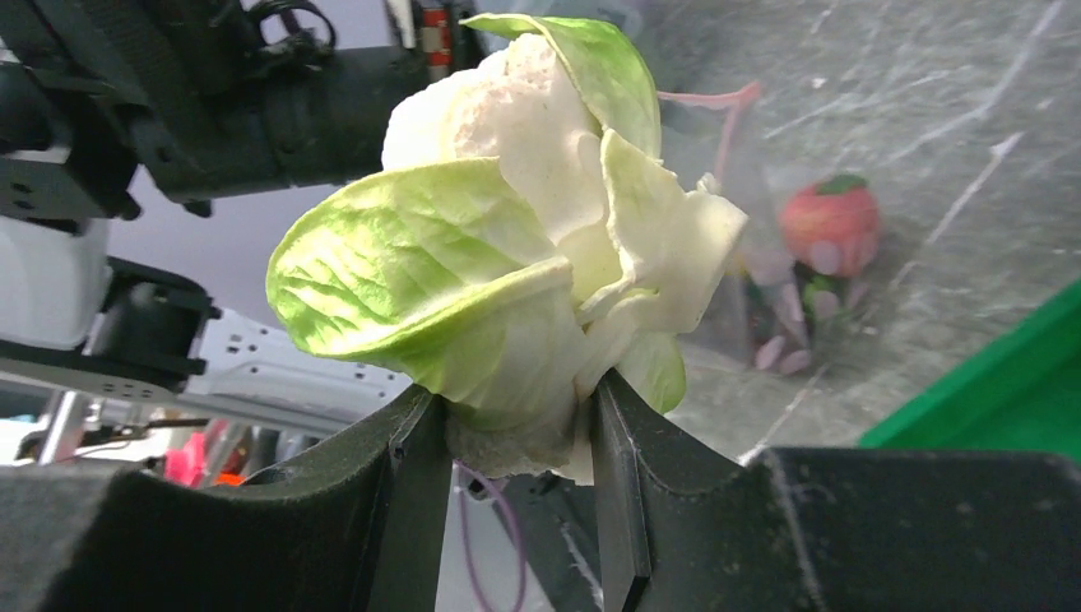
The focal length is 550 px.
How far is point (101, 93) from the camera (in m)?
0.205
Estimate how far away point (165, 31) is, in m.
0.178
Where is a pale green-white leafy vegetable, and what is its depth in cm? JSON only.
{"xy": [505, 268], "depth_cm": 10.9}
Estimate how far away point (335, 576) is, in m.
0.061
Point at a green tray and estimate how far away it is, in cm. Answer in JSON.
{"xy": [1000, 404], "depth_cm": 34.8}
